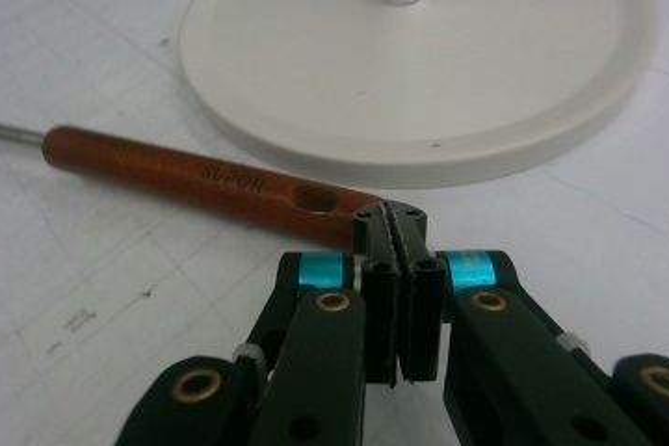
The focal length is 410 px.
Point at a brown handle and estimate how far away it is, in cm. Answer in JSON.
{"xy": [307, 209], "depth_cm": 10.9}
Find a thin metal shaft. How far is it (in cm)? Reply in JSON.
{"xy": [8, 132], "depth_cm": 17.6}
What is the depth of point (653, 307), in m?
0.107
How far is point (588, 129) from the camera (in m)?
0.137
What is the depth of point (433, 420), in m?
0.097
